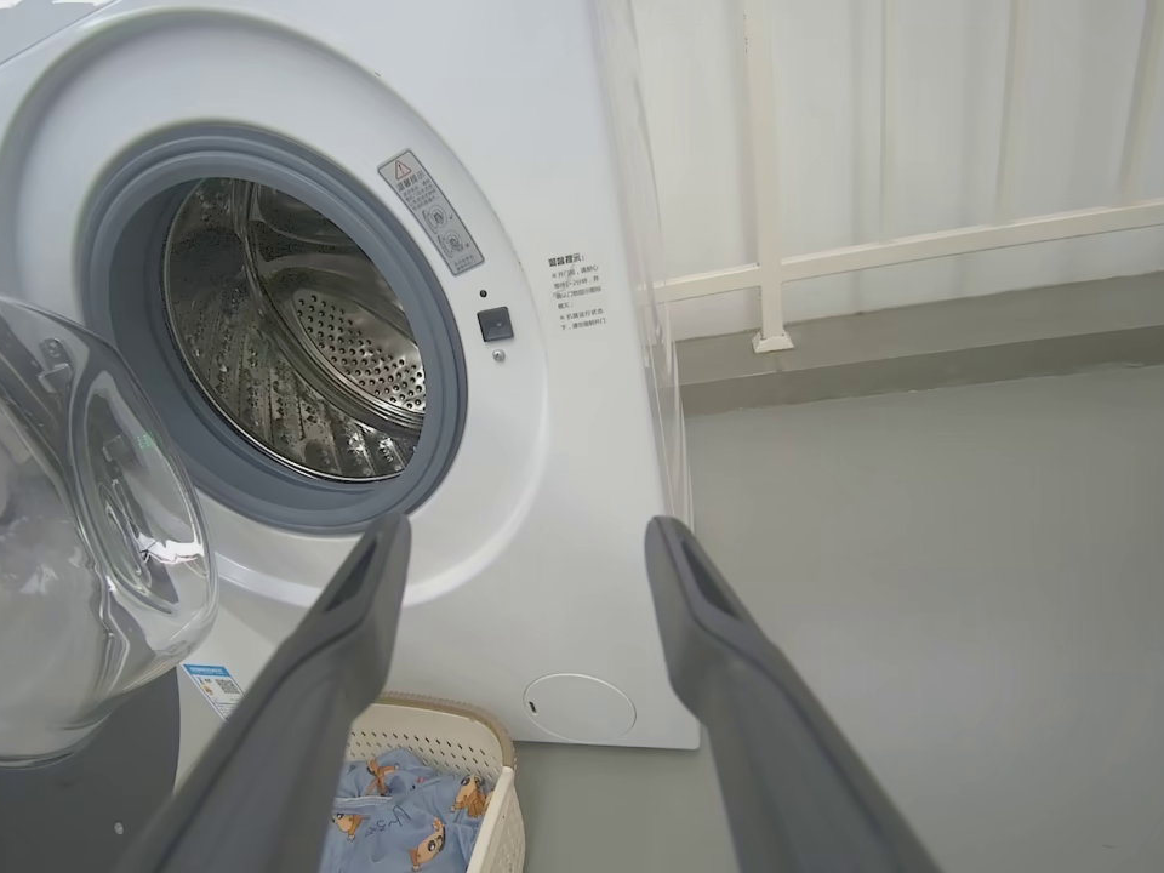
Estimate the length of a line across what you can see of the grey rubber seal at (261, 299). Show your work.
True size ≈ 31.9 cm
Endpoints: (151, 139), (406, 510)
Size in the image = √((406 - 151)² + (510 - 139)²) = 450 px
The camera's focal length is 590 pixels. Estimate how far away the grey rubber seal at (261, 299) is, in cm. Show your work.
Depth = focal length · true size / size in the image = 590 · 31.9 / 450 = 41.8 cm
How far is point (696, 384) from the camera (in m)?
1.09
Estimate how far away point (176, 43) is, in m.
0.34
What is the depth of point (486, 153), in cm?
32.6
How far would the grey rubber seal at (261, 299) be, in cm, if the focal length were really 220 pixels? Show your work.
Depth = focal length · true size / size in the image = 220 · 31.9 / 450 = 15.6 cm
